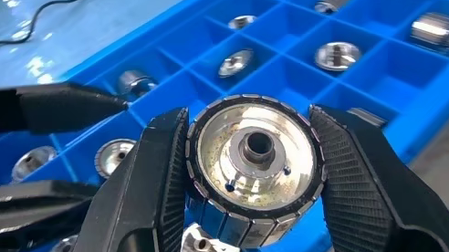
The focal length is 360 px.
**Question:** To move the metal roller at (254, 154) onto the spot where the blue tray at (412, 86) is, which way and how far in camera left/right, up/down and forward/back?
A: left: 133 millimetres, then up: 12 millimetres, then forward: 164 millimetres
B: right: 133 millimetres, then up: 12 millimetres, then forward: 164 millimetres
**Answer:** B

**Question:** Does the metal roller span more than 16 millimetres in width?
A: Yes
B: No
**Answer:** A

